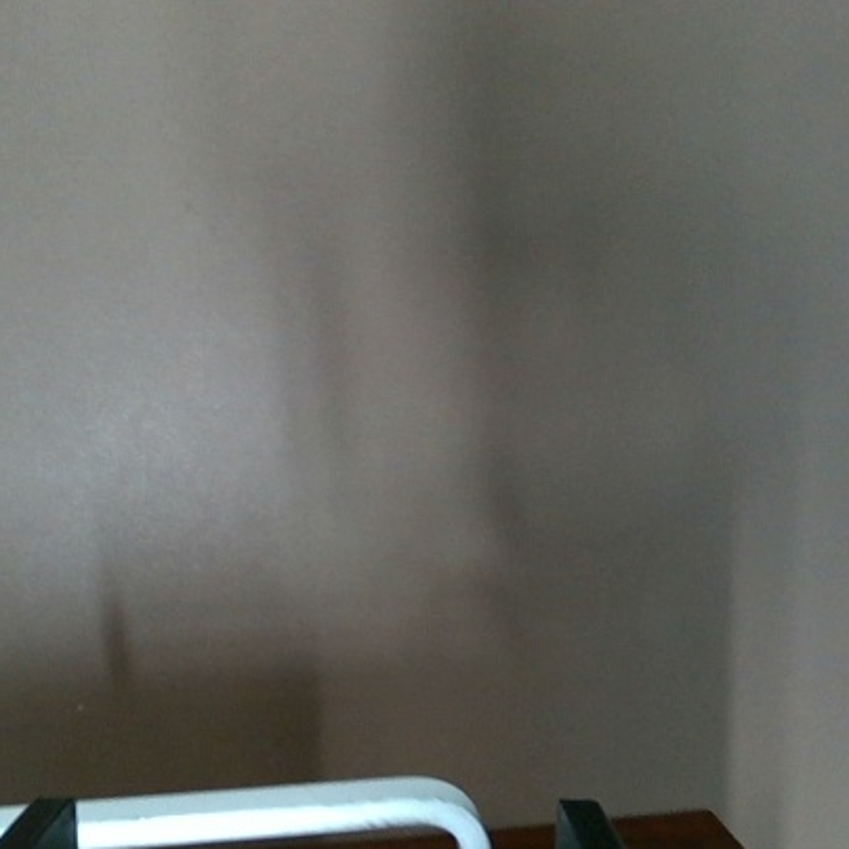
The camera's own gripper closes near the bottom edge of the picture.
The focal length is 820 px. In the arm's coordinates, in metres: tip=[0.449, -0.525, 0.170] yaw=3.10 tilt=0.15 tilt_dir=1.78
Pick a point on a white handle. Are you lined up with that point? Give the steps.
White handle: at (379, 803)
Spot straight below the gripper: (327, 563)
Gap right in the image ≈ 0.014 m
Gap up in the image ≈ -0.023 m
Image right, in the arm's axes = (cos(yaw), sin(yaw)) = (cos(3.10), sin(3.10)) = (-0.999, 0.042)
Image up, in the arm's axes = (-sin(yaw), cos(yaw)) = (-0.042, -0.999)
Move = gap right × image right + gap up × image up = 0.014 × (-0.999, 0.042) + (-0.023) × (-0.042, -0.999) = (-0.013, 0.024) m
New position = tip + move = (0.449, -0.525) + (-0.013, 0.024) = (0.436, -0.501) m
Length of the move = √((-0.013)² + 0.024²) = 0.027 m
Lined up (within 0.02 m)? 0.027 ≥ 0.02, so no
